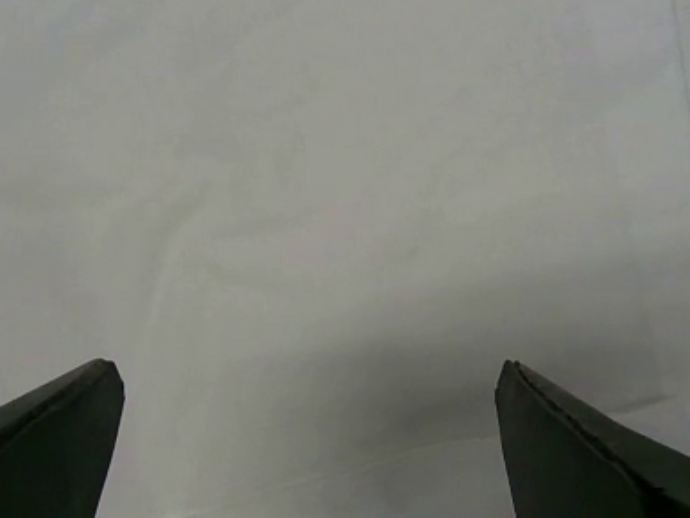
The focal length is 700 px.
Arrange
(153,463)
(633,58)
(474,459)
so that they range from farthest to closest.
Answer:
(153,463)
(474,459)
(633,58)

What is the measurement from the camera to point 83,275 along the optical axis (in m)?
0.271

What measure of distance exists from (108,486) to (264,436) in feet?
0.234

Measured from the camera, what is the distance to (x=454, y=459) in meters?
0.252

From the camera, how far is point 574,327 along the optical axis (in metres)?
0.241

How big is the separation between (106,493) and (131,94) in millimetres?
158

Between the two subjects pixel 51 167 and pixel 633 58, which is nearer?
pixel 633 58

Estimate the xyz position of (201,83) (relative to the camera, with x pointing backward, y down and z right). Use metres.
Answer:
(-0.256, -0.063, -0.052)

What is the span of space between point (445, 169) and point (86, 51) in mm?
139

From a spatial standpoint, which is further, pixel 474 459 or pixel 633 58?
pixel 474 459

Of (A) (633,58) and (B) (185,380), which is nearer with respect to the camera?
(A) (633,58)

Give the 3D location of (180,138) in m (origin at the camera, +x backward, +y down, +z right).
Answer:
(-0.259, -0.044, -0.060)

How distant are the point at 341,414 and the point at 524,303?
7.8 cm

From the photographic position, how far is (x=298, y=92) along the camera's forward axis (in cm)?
25.0

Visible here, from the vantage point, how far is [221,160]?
25.7 cm

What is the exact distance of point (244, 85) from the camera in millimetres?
253

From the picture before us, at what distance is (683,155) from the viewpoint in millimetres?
230

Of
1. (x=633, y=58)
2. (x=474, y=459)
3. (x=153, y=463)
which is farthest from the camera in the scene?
(x=153, y=463)

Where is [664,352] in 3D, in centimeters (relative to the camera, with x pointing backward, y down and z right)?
(-23.6, 3.2, 10.8)

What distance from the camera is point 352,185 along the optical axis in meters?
0.250

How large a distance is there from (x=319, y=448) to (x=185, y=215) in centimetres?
10.1

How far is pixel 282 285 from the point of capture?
0.257 metres

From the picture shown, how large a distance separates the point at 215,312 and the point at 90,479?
0.134 metres
